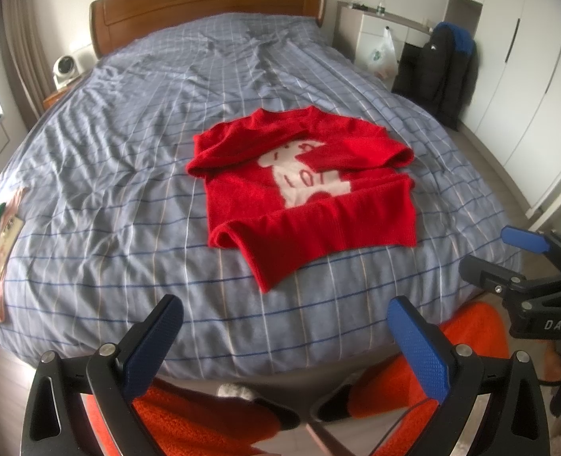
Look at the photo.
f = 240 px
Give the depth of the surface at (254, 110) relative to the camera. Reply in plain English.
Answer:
The surface at (254, 110) sits 54.6 centimeters from the camera.
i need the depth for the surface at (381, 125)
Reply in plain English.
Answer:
Relative to the camera, the surface at (381, 125) sits at a depth of 55.2 centimeters.
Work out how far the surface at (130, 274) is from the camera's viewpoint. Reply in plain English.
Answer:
From where the picture was taken, the surface at (130, 274) is about 30.2 centimeters away.
